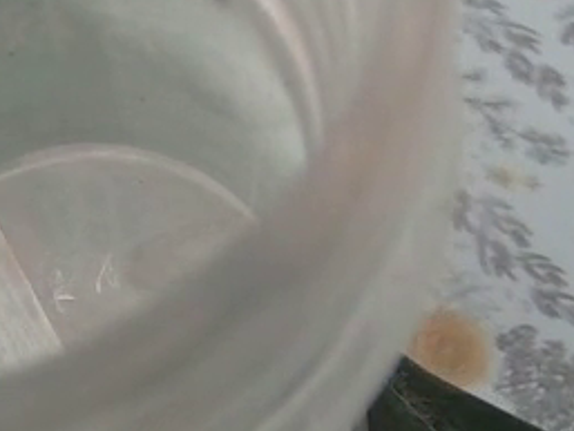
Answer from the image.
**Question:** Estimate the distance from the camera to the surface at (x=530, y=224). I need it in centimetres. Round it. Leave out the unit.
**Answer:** 50

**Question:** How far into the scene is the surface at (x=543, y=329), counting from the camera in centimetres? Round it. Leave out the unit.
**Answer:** 47

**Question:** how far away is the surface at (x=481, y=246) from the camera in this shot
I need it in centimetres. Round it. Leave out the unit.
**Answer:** 49

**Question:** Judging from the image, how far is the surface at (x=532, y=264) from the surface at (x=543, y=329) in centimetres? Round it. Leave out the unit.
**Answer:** 4

